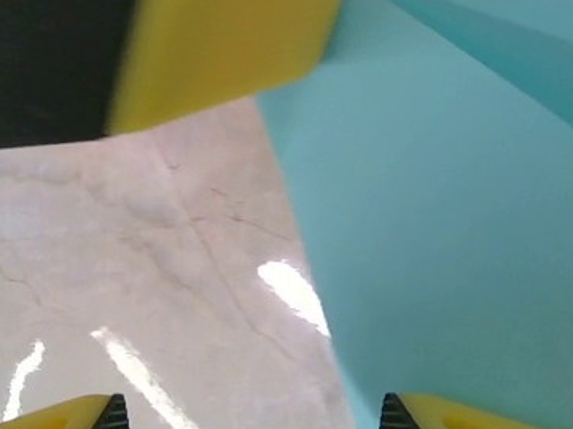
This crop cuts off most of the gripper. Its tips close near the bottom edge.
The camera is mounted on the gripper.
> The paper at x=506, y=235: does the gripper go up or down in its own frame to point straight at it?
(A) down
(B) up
B
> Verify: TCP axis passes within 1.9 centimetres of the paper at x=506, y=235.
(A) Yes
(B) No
B
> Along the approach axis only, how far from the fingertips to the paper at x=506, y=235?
1.9 centimetres
